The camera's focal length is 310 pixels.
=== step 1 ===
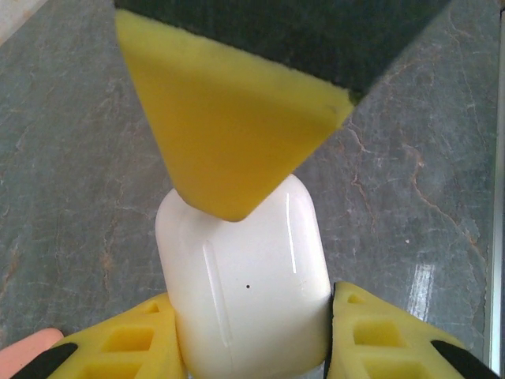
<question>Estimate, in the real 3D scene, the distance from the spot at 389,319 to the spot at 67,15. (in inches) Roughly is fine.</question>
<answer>Roughly 25 inches in a straight line.</answer>
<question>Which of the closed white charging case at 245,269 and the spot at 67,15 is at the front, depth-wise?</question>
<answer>The closed white charging case at 245,269.</answer>
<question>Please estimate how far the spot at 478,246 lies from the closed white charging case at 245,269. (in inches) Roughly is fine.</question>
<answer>Somewhere around 13 inches.</answer>
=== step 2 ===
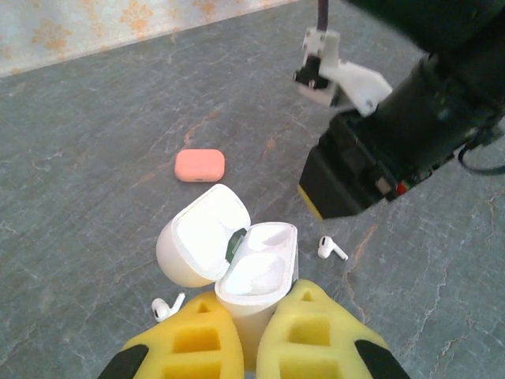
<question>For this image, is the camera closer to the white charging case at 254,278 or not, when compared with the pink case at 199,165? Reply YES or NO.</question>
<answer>YES</answer>
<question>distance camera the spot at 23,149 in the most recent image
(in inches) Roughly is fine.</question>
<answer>Close to 16 inches.</answer>
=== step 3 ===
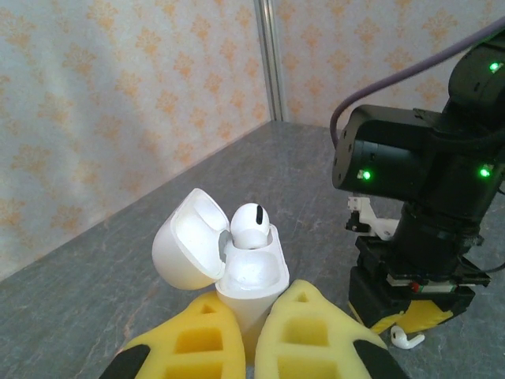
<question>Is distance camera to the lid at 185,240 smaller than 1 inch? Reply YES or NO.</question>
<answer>NO</answer>
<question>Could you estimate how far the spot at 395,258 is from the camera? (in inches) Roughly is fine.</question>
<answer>It's about 11 inches away.</answer>
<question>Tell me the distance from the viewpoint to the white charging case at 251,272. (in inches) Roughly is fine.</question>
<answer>Maybe 4 inches.</answer>
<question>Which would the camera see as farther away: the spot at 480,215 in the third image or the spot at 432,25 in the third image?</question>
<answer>The spot at 432,25 in the third image is deeper.</answer>
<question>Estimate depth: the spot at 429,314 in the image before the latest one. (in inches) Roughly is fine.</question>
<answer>It's roughly 12 inches from the lens.</answer>
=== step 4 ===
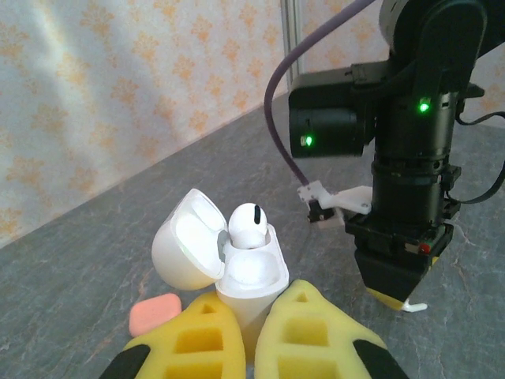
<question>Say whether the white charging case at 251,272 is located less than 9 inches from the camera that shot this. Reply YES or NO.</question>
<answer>YES</answer>
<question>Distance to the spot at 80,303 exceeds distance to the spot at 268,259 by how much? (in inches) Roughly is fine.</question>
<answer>The gap is 12 inches.</answer>
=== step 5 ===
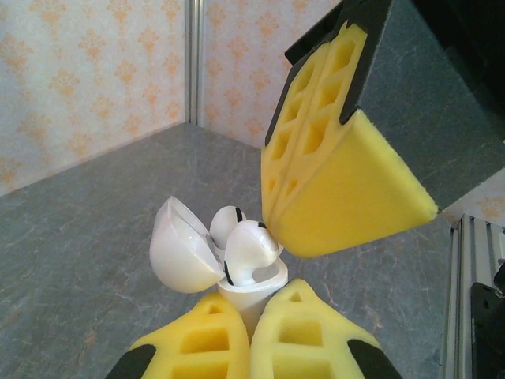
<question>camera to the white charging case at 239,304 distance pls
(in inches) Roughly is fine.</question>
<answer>3 inches from the camera.</answer>
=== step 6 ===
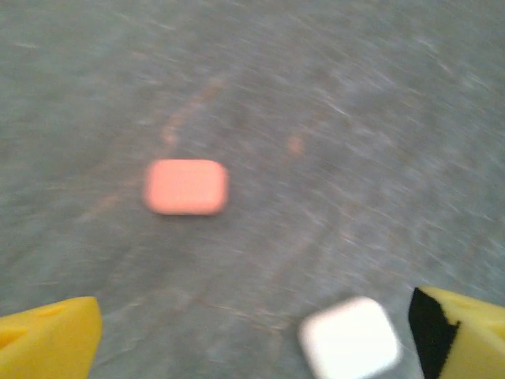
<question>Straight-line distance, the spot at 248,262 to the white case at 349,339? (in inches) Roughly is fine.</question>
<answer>~3 inches</answer>
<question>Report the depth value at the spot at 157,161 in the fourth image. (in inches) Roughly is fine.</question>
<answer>Looks like 27 inches.</answer>
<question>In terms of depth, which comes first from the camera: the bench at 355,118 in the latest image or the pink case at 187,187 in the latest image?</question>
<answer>It looks like the pink case is nearer.</answer>
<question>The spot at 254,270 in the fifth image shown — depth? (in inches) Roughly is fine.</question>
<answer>Around 3 inches.</answer>
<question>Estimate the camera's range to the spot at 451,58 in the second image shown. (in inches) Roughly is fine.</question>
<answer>7 inches, roughly.</answer>
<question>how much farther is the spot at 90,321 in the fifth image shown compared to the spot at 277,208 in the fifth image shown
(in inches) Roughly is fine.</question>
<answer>By about 11 inches.</answer>
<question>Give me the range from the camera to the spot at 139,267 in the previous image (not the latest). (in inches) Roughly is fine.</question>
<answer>Its depth is about 18 inches.</answer>
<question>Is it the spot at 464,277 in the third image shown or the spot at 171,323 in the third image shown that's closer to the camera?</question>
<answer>The spot at 171,323 in the third image shown, it seems.</answer>
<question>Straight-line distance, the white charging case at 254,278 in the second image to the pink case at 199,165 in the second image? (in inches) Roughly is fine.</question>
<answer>approx 11 inches</answer>
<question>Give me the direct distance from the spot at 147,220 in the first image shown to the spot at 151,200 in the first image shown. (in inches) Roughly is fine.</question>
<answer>approx 1 inch</answer>
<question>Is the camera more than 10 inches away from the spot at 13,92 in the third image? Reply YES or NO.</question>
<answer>YES</answer>
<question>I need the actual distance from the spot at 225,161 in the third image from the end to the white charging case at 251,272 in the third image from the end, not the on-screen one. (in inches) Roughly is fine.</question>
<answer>Roughly 22 inches.</answer>
